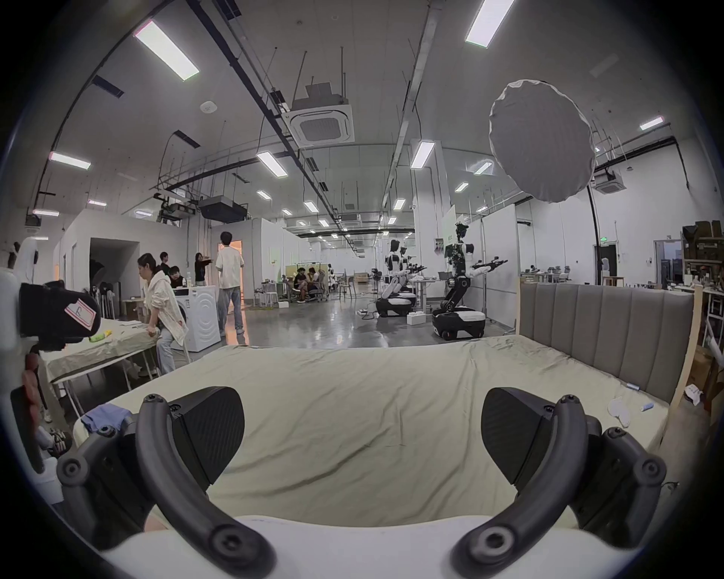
**Question:** Give me the range from the camera to the spot at pixel (298, 399).
**Answer:** 0.67m

**Question:** I need the depth offset of the spot at pixel (198, 150) relative to the spot at pixel (503, 137), please.
**Answer:** 3.56m

**Question:** The spot at pixel (325, 123) or the spot at pixel (250, 323), farther from camera?
**Answer:** The spot at pixel (250, 323)

**Question:** Quick check: how far is the spot at pixel (315, 328) from the spot at pixel (198, 150)?
**Answer:** 6.85m

**Question:** What is the direct line distance between the spot at pixel (503, 137) and the spot at pixel (243, 404)?
**Answer:** 2.07m

**Question:** What is the distance between the camera and the spot at pixel (315, 328)?
**Answer:** 3.74m

**Question:** 0.3m — is the spot at pixel (243, 404) closer than that to the camera? Answer yes or no.
**Answer:** No

